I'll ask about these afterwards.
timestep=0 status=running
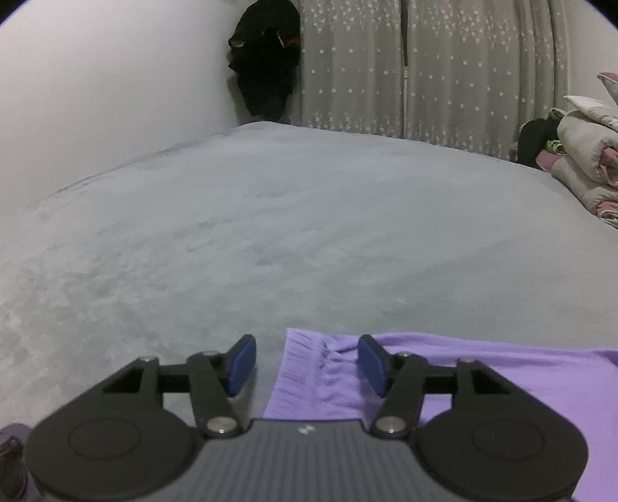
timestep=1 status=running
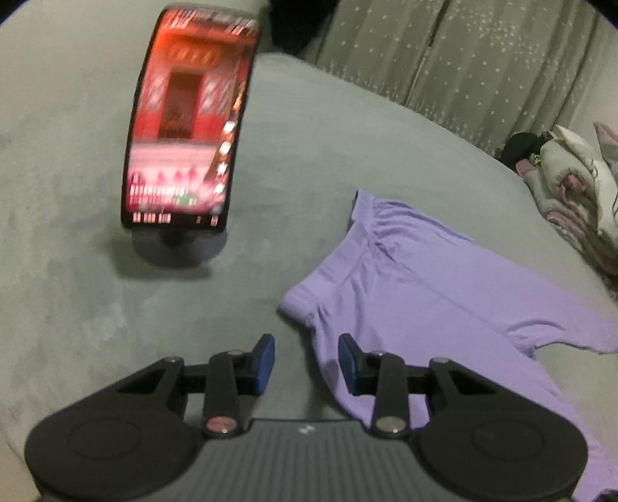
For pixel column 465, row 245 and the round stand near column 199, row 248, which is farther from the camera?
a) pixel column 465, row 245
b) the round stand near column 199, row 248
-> a
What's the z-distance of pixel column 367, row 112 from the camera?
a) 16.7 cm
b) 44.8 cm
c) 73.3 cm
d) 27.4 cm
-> c
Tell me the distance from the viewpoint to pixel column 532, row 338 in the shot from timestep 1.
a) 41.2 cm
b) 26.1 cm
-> b
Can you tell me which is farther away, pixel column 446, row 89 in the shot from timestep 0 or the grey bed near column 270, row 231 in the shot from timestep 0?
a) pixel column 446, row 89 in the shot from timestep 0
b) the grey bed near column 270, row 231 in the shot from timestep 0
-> a
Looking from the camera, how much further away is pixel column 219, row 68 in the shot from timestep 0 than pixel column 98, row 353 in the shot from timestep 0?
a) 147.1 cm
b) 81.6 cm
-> a
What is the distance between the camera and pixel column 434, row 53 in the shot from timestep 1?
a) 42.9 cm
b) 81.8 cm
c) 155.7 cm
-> c
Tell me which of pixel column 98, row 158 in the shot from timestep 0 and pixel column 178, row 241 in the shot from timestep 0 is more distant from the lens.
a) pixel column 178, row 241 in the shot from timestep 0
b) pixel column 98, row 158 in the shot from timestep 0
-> b
